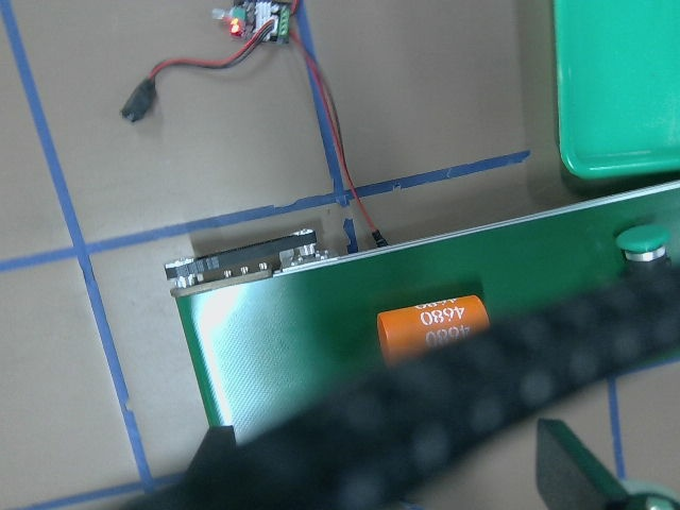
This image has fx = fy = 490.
With 17 cm more along my pointing direction, would I still be short of the green button at <645, 238>?
a. Yes b. No
a

I want to point straight at the green button at <645, 238>. In my camera view, up or down?
a. down b. up
b

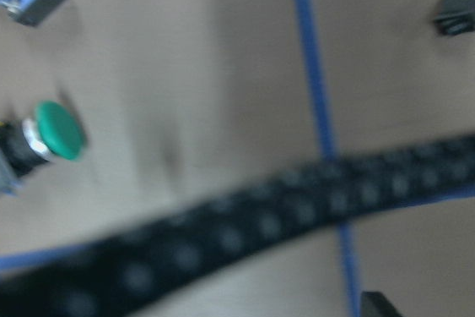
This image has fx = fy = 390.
With 20 cm more along my pointing direction, would I still be short of the green-capped button at <59, 130>?
a. Yes b. No
b

I want to point straight at the green-capped button at <59, 130>. In my camera view, up or down?
a. up b. down
a

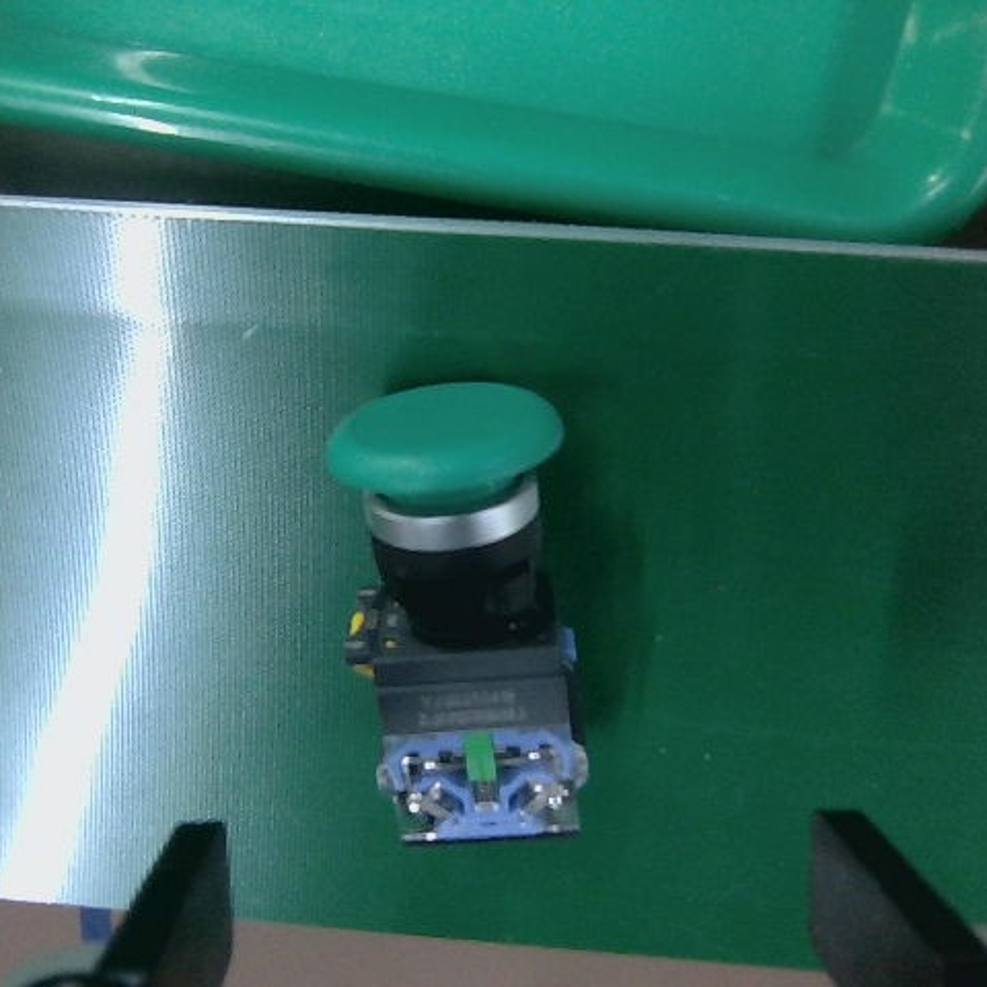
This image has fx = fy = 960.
I want to point straight at the green-capped button at <445, 447>. In my camera view, up or down?
a. down b. up
b

